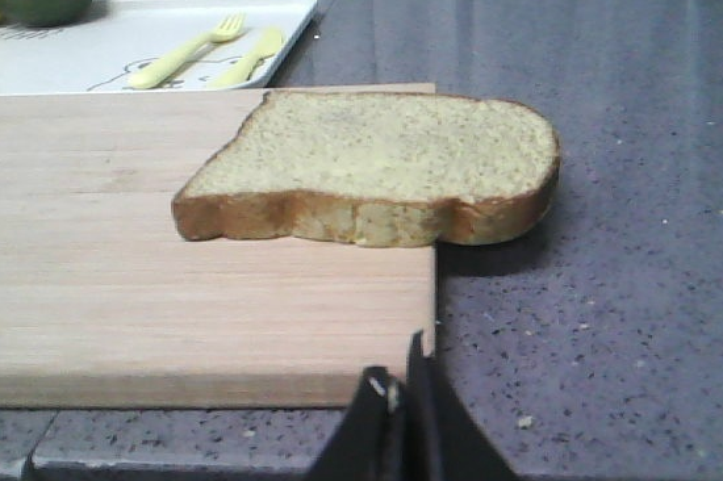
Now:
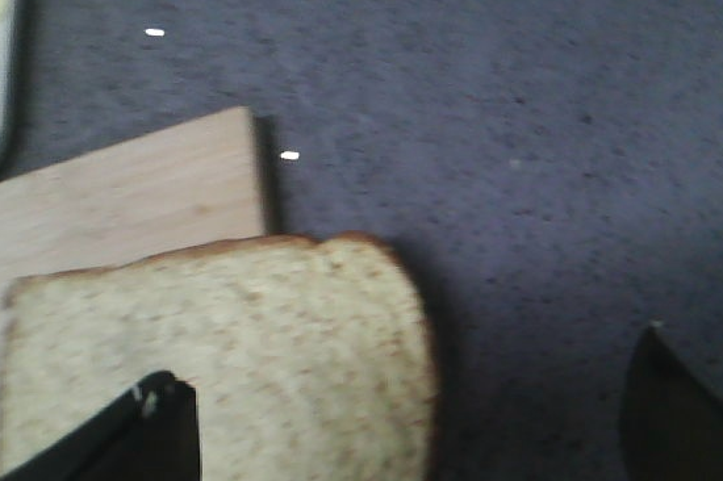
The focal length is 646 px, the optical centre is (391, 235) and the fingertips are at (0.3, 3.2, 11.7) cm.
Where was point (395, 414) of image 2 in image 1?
[525, 157]
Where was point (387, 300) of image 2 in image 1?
[527, 122]
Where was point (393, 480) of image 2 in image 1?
[519, 176]
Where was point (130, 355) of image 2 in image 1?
[344, 118]
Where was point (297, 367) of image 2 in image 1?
[459, 133]
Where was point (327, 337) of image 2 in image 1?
[483, 128]
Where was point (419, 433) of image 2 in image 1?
[542, 165]
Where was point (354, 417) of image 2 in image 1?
[496, 153]
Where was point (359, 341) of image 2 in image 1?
[505, 132]
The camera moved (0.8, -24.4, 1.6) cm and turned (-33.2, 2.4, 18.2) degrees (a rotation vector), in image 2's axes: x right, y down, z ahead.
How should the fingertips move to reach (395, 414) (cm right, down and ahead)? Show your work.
In image 1: (525, 157)
Lens distortion: small
Without the rotation = (525, 157) rotated by (33.2, -2.4, -18.2) degrees = (421, -351)
Parallax in y = -351 - 414 = -765 px
Pixels from centre = -351 - 235 = -586 px
Depth = (focal length * move down - pixels from centre * move ahead) / parallax = (646 * (-24.4) - (-586) * 1.6) / (-765) = (-15762.4 - (-937.6)) / (-765) = -14824.8 / (-765) = 19.4 cm
Right of the camera = (x - centre x) * depth / focal length = (395 - 391) * 19.4 / 646 = 0.1 cm
Down from the camera = (y - centre y) * depth / focal length = (414 - 235) * 19.4 / 646 = 5.4 cm
Offset = (right, down, depth) - fingertips = (0.1, 5.4, 19.4) - (0.3, 3.2, 11.7) = (-0.2, 2.2, 7.7) cm
Between the fingers? no
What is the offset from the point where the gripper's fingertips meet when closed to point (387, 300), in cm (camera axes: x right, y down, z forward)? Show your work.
In image 1: (527, 122)
Lens distortion: small
Without the rotation = (527, 122) rotated by (33.2, -2.4, -18.2) degrees = (411, -413)
Parallax in y = -413 - 300 = -713 px
Pixels from centre = -413 - 235 = -648 px
Depth = (focal length * move down - pixels from centre * move ahead) / parallax = (646 * (-24.4) - (-648) * 1.6) / (-713) = (-15762.4 - (-1036.8)) / (-713) = -14725.6 / (-713) = 20.7 cm
Right of the camera = (x - centre x) * depth / focal length = (387 - 391) * 20.7 / 646 = -0.1 cm
Down from the camera = (y - centre y) * depth / focal length = (300 - 235) * 20.7 / 646 = 2.1 cm
Offset = (right, down, depth) - fingertips = (-0.1, 2.1, 20.7) - (0.3, 3.2, 11.7) = (-0.4, -1.1, 9.0) cm
Between the fingers? no
